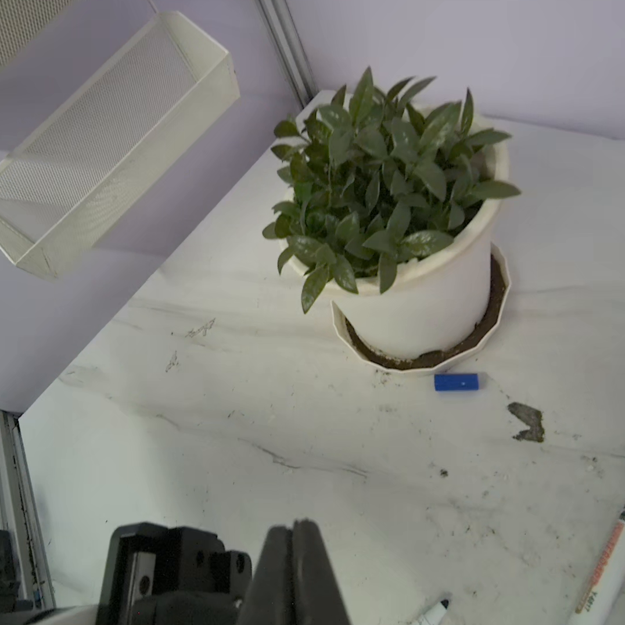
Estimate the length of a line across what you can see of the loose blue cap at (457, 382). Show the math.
Real span ≈ 3.5 cm
Endpoints: (434, 383), (478, 382)
Span in pixels = sqrt((478 - 434)^2 + (383 - 382)^2) = 44 px
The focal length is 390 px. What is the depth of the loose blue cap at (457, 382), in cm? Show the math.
Distance = focal length * real span / span in pixels = 390 * 3.5 / 44 = 31.0 cm
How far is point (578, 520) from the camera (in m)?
0.26
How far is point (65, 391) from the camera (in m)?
0.58
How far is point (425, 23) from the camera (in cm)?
44.8
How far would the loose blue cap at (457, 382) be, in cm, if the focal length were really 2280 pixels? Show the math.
Distance = focal length * real span / span in pixels = 2280 * 3.5 / 44 = 181.4 cm
